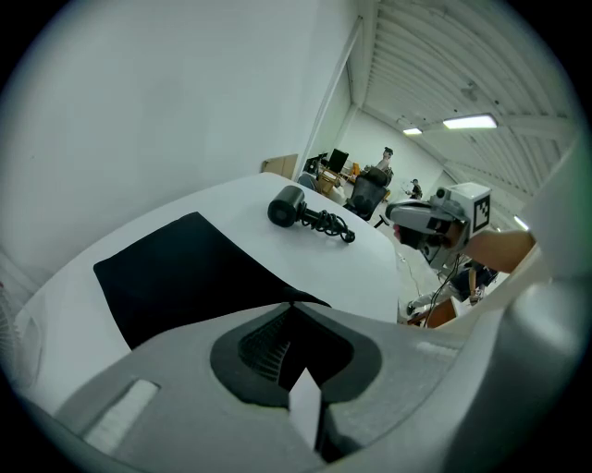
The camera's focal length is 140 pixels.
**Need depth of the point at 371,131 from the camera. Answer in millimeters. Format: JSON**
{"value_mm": 3244}

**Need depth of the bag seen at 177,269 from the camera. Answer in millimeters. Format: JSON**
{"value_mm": 186}

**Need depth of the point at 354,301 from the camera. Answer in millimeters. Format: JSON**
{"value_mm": 246}

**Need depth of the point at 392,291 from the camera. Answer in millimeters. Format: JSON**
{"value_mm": 289}

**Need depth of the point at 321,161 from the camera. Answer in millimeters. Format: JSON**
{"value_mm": 3246}

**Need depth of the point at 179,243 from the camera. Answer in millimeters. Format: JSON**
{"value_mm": 218}

